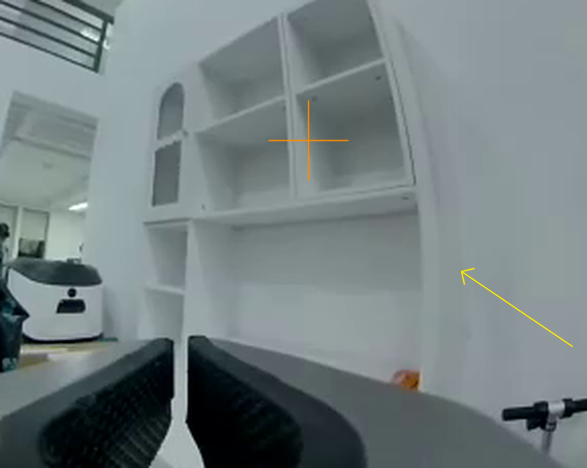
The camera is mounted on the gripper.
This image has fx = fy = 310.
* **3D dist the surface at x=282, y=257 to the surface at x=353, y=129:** 550 millimeters.
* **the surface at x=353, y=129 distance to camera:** 1116 millimeters.
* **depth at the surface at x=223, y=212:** 1067 millimeters.
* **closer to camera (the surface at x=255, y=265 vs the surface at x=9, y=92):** The surface at x=255, y=265.
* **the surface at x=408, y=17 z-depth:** 1014 millimeters.
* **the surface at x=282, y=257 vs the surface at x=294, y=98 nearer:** The surface at x=294, y=98.
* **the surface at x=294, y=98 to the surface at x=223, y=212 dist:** 458 millimeters.
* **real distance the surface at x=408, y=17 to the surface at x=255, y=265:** 1134 millimeters.
